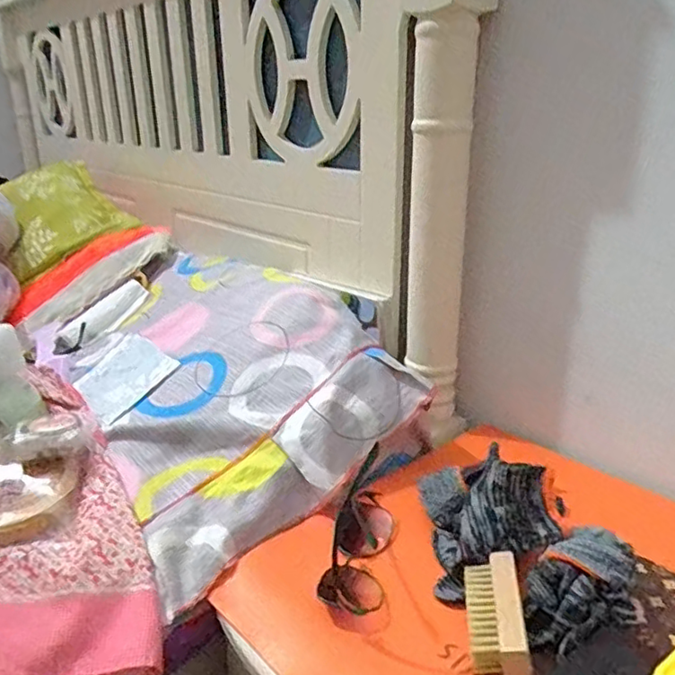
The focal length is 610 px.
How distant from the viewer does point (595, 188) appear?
604 millimetres

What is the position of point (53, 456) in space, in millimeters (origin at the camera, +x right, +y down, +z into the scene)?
(-275, 115, 589)

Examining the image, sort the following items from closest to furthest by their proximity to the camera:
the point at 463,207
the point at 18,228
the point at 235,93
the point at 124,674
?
the point at 124,674
the point at 463,207
the point at 235,93
the point at 18,228

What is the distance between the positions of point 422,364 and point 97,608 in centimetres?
42.7

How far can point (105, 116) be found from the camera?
1371 mm

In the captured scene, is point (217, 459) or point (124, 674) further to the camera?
point (217, 459)

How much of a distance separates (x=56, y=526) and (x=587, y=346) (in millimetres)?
550

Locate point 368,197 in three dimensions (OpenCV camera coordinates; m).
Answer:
(0.039, -0.175, 0.760)

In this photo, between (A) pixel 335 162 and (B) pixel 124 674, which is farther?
(A) pixel 335 162

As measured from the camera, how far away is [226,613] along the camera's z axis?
483mm

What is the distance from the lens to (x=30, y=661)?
0.443 m

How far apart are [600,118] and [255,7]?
52.3 cm

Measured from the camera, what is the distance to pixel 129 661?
0.465m

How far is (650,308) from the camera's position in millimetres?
598

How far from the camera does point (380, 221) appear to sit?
2.476 ft

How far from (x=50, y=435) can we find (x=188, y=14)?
29.30 inches

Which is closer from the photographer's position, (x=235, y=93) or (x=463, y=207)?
(x=463, y=207)

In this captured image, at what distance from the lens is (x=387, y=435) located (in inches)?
25.02

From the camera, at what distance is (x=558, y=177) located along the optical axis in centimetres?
62.5

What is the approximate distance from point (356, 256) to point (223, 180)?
36.5 cm

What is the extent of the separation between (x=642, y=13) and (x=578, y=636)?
1.675ft

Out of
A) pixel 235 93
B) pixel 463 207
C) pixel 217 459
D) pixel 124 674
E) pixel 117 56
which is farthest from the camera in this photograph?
pixel 117 56

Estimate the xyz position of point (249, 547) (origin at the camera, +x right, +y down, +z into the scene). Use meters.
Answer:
(-0.079, 0.188, 0.542)
